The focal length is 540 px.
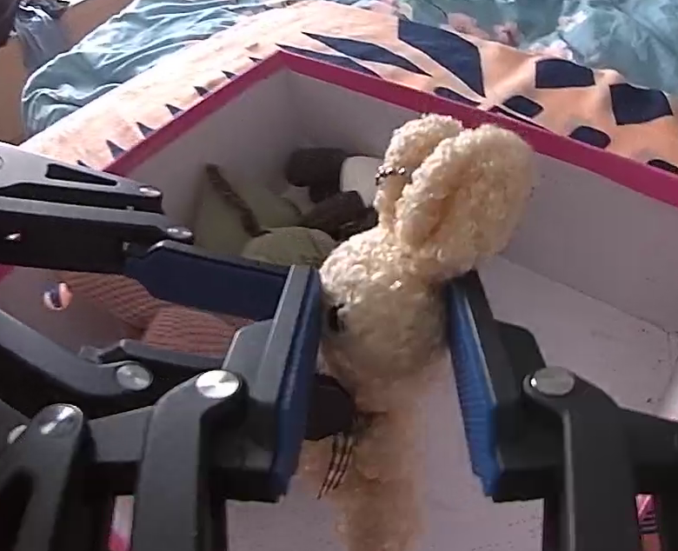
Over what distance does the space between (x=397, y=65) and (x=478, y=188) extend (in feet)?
1.42

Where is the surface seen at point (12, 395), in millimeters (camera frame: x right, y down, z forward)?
(-66, 28, 93)

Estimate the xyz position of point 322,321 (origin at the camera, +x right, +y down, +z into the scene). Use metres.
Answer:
(-0.004, 0.010, 0.119)

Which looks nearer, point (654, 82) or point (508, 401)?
point (508, 401)

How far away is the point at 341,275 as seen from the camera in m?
0.12

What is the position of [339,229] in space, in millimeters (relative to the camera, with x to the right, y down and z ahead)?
(0, -25, 292)

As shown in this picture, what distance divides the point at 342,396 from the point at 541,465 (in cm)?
5.6

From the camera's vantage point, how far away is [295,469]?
0.268 ft

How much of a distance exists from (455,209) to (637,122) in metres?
0.35

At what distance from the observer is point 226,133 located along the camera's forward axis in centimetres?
32.6

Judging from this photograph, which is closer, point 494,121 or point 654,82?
point 494,121

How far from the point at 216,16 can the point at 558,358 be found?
38.54 inches

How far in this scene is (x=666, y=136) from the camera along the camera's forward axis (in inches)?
13.90

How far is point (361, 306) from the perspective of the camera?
115 mm

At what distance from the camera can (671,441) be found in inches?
2.64

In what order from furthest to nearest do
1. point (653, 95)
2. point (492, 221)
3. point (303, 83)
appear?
point (653, 95) → point (303, 83) → point (492, 221)

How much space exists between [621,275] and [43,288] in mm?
313

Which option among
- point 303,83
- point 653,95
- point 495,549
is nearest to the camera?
point 495,549

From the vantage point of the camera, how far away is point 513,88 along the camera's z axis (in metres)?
0.43

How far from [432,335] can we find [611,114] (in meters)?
0.36

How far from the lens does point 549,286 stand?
289 millimetres

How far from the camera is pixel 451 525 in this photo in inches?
8.84
